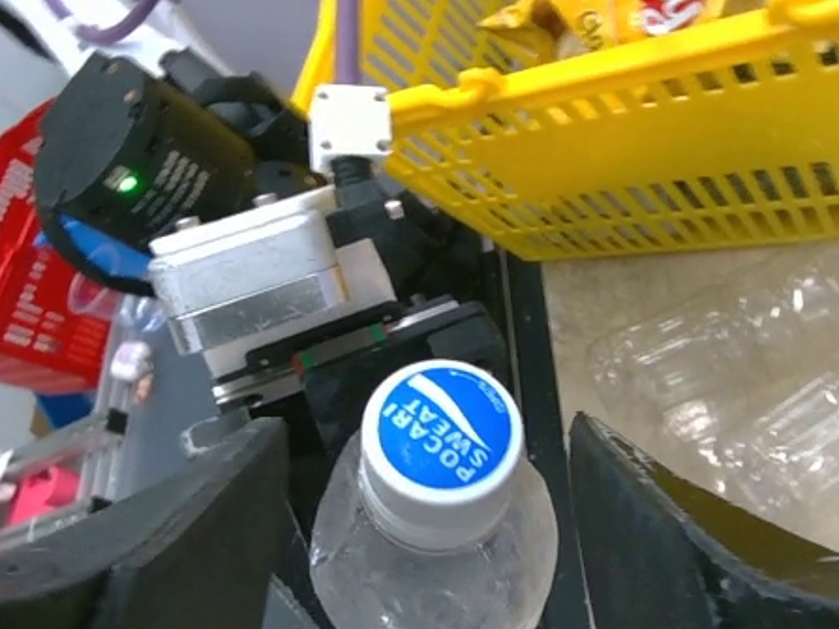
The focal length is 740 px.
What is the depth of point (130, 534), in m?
0.086
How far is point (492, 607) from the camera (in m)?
0.159
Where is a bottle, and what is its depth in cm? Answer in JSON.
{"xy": [689, 363], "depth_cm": 49.2}
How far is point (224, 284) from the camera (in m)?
0.169
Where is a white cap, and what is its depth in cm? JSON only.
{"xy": [443, 430], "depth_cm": 13.1}
